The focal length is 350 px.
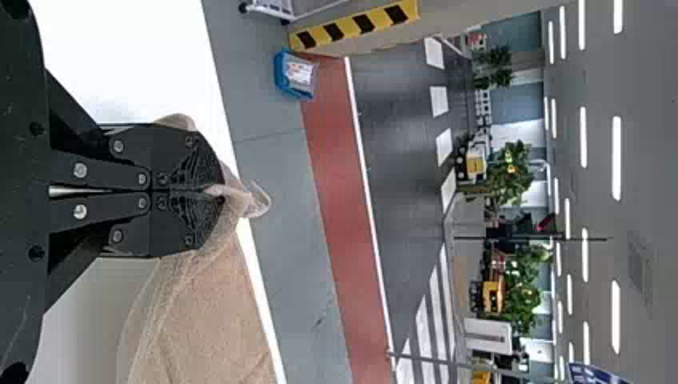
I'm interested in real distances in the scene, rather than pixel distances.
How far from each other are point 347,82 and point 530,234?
4.745 m

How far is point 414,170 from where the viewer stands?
16.066 feet

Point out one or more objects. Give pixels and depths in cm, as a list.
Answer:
- towel (216, 319): 47.0 cm

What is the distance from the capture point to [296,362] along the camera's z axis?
2.005 meters

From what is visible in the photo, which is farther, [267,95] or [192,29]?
[267,95]

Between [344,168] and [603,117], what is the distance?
5.350 m

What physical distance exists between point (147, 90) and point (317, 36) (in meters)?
1.847

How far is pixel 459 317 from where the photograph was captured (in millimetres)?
7364

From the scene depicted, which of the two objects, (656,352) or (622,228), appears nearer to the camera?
(656,352)

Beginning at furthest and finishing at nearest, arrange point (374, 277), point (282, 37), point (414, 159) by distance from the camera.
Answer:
point (414, 159) → point (374, 277) → point (282, 37)

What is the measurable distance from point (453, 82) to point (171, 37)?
9397 millimetres

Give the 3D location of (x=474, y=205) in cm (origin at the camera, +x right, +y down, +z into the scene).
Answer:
(372.7, 41.6, 955.3)

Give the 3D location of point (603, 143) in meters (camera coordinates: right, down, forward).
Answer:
(4.465, -0.800, 5.788)

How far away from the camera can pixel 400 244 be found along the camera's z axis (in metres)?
4.051

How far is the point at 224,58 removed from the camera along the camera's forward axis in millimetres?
1637

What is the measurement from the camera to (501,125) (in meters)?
13.812

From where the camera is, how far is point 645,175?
164.54 inches

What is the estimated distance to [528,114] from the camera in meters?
13.410
